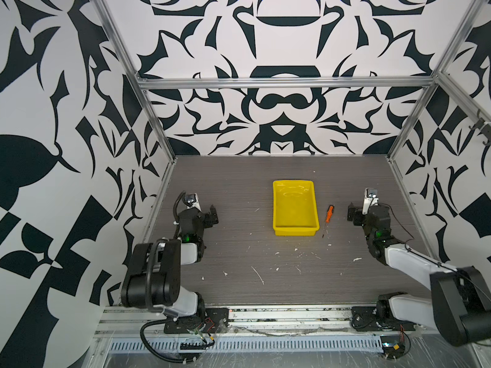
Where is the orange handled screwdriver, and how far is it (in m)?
(330, 210), 1.001 m
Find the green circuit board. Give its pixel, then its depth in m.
(393, 345), 0.717 m
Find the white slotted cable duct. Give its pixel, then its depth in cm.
(128, 344), 71.6 cm
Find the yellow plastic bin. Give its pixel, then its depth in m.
(294, 206), 1.045 m
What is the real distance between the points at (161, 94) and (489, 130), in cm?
119.7
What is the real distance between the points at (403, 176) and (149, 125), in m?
1.270
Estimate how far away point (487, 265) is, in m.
0.715
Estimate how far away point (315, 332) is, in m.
0.732
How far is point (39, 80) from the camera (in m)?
0.563
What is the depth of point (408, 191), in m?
1.143
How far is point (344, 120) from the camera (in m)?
1.134
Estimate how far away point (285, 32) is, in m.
0.828
